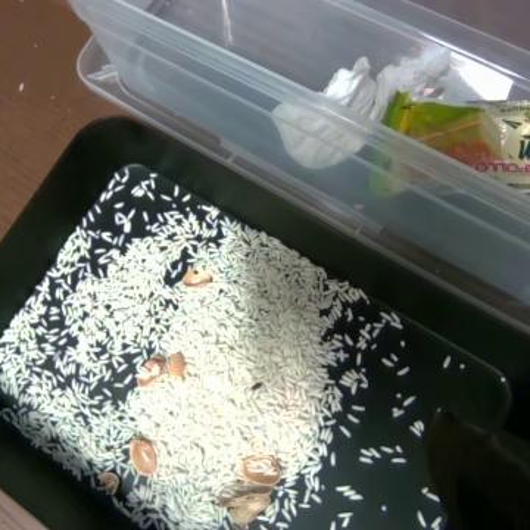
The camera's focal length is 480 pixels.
What two moves in the plane at right angles to the fingers would put the TCP in line with the black tray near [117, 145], in centimetres? Answer in JSON. Use signs: + is right and down.

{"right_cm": -4.9, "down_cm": -1.4}

In this picture, how far from the camera is the black tray, in centimetres? Answer in JSON.

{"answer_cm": 27.2}

